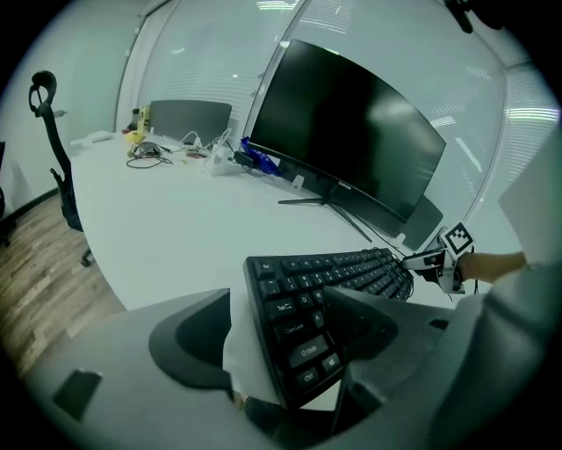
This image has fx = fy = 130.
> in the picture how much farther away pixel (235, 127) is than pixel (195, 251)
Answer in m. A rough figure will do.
~0.38 m
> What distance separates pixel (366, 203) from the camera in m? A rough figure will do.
~0.48 m
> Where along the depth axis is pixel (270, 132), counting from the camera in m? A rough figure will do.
~0.31 m
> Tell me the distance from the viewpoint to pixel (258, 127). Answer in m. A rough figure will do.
~0.31 m
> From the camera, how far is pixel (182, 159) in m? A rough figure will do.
~0.39 m
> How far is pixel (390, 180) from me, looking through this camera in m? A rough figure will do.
~0.34 m
